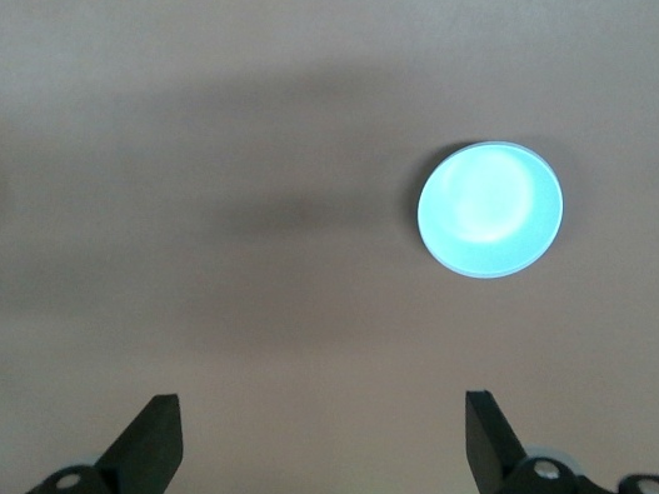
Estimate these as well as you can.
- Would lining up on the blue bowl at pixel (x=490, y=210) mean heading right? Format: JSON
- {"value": true}
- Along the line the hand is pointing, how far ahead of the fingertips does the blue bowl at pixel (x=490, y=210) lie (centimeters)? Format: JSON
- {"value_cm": 28.2}
